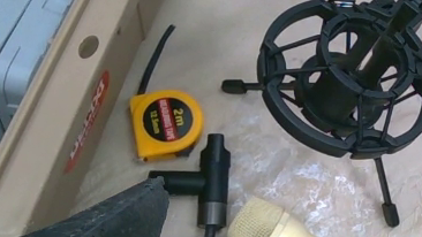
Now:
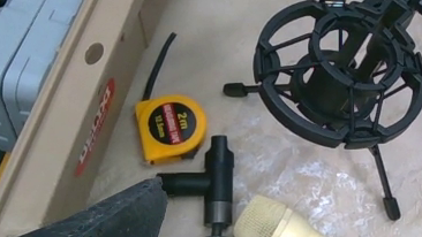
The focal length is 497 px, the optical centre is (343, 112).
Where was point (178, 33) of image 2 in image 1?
[176, 26]
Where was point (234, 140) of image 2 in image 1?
[231, 139]
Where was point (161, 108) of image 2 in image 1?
[157, 103]
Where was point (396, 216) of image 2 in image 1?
[394, 223]
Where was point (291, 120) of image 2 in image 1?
[295, 126]
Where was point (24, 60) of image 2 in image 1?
[14, 50]
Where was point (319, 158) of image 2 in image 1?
[318, 160]
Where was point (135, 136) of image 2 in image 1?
[129, 131]
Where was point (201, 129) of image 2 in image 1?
[197, 126]
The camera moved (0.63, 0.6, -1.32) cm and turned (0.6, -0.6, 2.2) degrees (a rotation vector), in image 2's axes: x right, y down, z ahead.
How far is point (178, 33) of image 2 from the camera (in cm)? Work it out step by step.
In image 1: (176, 26)
Lens distortion: small
Without the rotation = (176, 26) rotated by (-0.6, 0.6, -2.2) degrees = (179, 38)
Disparity in y = 38 - 33 = 5 px, too small to triangulate
Depth ≈ 48.5 cm
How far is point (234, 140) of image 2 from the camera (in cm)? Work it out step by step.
In image 1: (231, 139)
Lens distortion: small
Without the rotation = (231, 139) rotated by (-0.6, 0.6, -2.2) degrees = (238, 148)
Disparity in y = 148 - 140 = 8 px, too small to triangulate
Depth ≈ 45.4 cm
